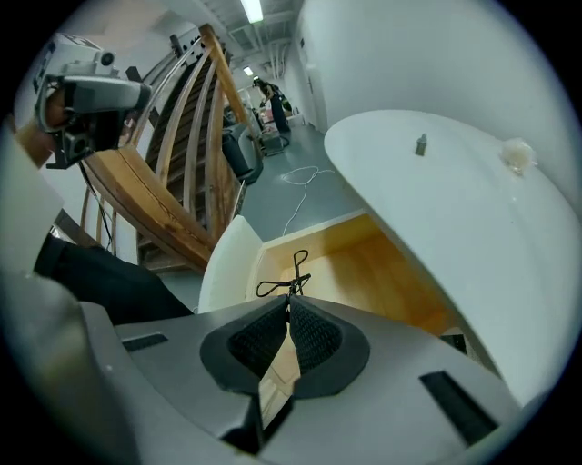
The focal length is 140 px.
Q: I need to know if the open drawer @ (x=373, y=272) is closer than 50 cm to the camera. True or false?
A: True.
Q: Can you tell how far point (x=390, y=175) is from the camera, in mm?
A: 94 mm.
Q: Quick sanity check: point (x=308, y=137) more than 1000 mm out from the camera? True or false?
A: True.
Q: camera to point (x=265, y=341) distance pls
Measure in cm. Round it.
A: 8 cm.
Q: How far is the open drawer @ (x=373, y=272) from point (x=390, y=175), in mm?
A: 232 mm.
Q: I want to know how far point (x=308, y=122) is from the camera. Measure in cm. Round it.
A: 310 cm.
